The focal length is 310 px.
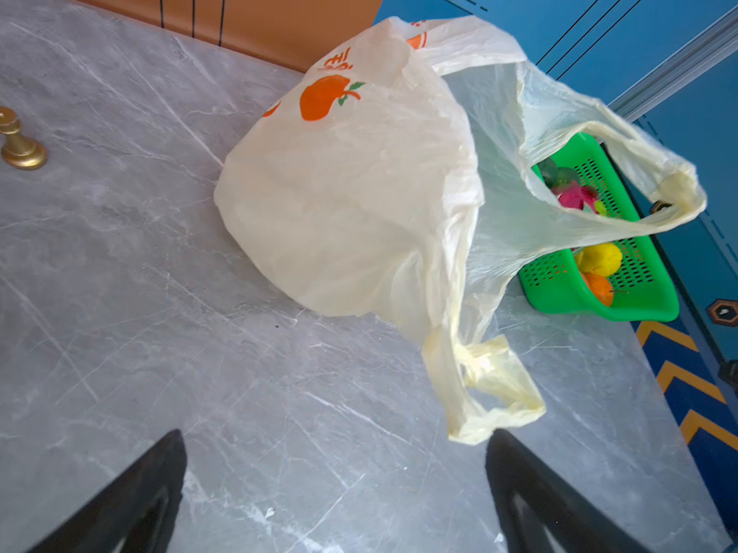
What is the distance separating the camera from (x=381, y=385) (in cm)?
34.2

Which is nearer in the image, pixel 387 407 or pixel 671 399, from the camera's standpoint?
pixel 387 407

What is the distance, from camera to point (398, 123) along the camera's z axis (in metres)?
0.18

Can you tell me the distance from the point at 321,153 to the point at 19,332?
10.11 inches

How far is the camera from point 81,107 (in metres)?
0.28

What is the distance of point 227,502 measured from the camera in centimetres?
23.8

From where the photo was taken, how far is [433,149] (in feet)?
0.54

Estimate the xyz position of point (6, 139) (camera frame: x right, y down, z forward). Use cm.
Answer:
(-32.1, -11.4, 24.3)

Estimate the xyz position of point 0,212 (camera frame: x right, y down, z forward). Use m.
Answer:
(-0.302, -0.049, 0.225)

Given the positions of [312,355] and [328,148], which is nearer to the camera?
[328,148]

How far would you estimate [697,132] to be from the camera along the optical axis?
0.67 metres

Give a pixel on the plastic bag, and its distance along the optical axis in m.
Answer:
(352,201), 0.184 m

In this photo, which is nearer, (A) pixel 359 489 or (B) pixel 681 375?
(A) pixel 359 489

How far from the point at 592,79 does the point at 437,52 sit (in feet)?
2.15

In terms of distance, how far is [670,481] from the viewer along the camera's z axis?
528mm

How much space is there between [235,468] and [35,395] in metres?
0.15

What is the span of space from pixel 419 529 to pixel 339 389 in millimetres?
144

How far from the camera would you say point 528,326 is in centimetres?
49.8
